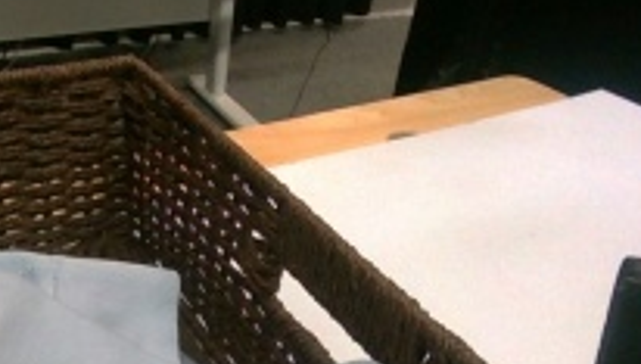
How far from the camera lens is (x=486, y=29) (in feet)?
5.293

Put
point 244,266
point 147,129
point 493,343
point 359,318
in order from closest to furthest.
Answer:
point 359,318
point 244,266
point 147,129
point 493,343

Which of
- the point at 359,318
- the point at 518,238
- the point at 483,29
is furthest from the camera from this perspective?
the point at 483,29

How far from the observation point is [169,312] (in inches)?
10.86

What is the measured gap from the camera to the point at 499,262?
46.5 centimetres

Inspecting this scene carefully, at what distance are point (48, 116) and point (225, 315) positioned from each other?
5.40 inches

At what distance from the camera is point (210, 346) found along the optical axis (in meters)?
0.334

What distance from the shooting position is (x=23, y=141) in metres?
0.334

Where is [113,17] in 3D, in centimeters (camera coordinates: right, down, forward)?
(-54.9, -43.6, 177.3)

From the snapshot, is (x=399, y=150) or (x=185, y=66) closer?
(x=399, y=150)

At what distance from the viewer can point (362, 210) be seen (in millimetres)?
492

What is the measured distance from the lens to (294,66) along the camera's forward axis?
94.55 inches

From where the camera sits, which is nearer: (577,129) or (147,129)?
(147,129)

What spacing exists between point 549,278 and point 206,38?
213.1cm

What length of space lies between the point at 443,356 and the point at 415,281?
0.222 m

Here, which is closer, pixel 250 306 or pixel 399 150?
pixel 250 306

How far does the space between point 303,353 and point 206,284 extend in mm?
80

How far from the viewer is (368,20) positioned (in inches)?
115.99

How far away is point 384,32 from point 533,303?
2.467m

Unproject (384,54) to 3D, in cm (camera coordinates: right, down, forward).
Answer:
(21.7, -46.0, 261.9)

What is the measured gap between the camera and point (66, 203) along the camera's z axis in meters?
0.364

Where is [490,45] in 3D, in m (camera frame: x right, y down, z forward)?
(0.363, -0.297, 1.623)

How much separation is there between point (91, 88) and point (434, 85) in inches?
57.99
